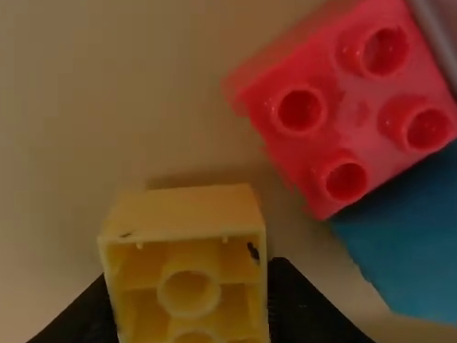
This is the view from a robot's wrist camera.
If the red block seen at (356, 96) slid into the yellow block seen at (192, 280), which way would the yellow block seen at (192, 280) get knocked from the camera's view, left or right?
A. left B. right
A.

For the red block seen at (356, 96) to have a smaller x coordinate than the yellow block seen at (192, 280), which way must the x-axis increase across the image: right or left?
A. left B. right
A.

